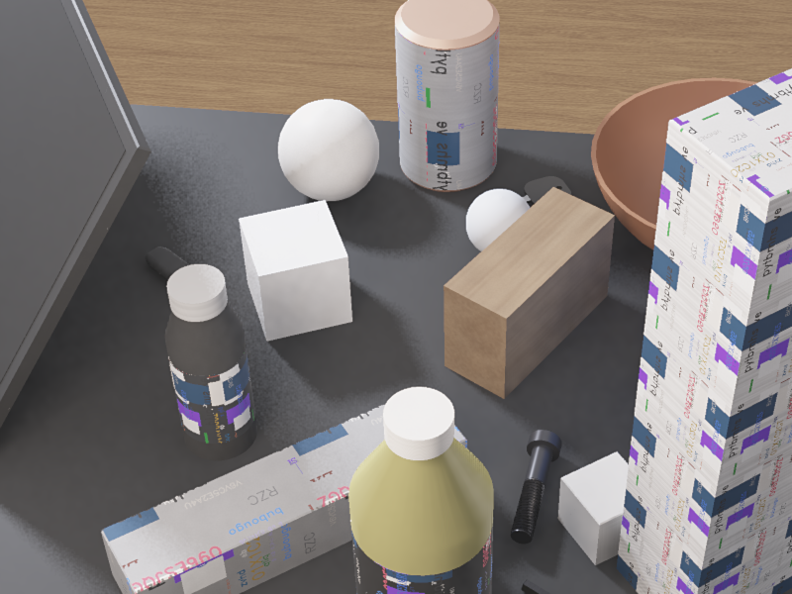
Find the distance between pixel [508, 20] and the camera. Round it.
roughly 269 centimeters
camera distance: the can located at [447, 91] less than pixel [717, 65]? Write 1 for yes and 0 for no.
1
Kindly provide the distance between the block located at [595, 506] and the ball located at [329, 149]. Round it.
roughly 31 centimeters
Estimate the camera's range to the block located at [595, 506]. Round it.
roughly 78 centimeters
Please estimate how far the box located at [247, 518] lies from pixel [676, 324]. Round it.
roughly 26 centimeters
